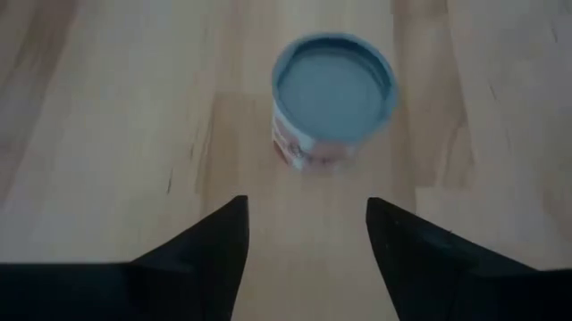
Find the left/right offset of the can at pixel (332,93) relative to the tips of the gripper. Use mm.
13 right
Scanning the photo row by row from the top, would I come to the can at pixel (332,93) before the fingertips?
yes
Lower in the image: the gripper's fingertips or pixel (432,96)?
the gripper's fingertips
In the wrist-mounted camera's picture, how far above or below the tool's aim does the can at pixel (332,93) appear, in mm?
38 up
